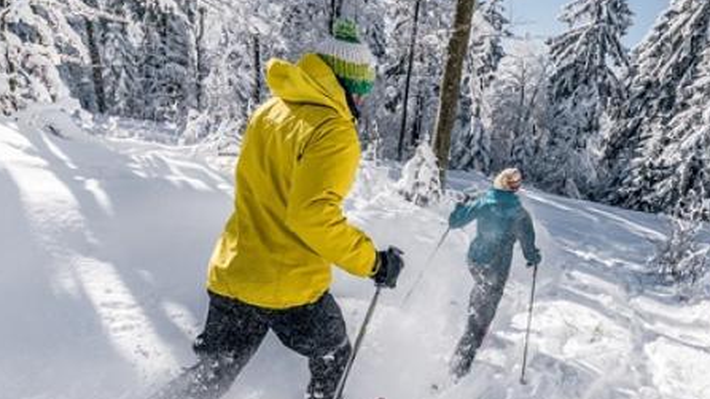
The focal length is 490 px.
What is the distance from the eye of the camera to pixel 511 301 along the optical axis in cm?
595

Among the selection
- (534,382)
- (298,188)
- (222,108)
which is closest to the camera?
(298,188)

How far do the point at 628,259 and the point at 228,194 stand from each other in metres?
7.69

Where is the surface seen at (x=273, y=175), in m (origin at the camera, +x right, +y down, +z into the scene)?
(-0.35, -0.10, 2.37)

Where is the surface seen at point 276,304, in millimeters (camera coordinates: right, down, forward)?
(-351, 500, 2384)

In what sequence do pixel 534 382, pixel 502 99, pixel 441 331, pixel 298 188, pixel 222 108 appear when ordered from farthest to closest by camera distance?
1. pixel 502 99
2. pixel 222 108
3. pixel 441 331
4. pixel 534 382
5. pixel 298 188

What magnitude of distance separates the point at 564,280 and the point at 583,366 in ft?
9.72

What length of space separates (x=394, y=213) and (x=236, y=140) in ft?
10.4

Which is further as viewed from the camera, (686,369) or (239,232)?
(686,369)

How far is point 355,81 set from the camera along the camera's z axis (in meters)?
2.47

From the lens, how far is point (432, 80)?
83.8 feet

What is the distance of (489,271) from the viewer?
4.31 meters

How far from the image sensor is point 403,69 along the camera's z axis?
2479 cm

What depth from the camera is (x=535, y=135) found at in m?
27.9

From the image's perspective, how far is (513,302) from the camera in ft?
19.4

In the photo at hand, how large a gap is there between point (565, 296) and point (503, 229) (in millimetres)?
2698

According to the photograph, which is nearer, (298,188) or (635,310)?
(298,188)

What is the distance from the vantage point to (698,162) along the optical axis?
17.1m

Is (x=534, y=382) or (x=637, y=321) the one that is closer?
(x=534, y=382)

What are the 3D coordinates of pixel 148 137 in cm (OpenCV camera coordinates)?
(-562, -167, 1533)

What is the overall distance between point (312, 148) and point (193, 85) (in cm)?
2666

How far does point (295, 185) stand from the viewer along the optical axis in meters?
2.22

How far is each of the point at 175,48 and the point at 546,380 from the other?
27158 millimetres
